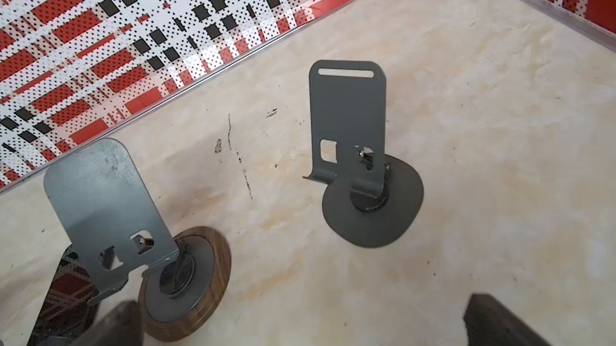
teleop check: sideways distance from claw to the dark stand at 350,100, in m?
0.033 metres to the right, roughly.
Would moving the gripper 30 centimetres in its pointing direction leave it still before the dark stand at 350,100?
No.
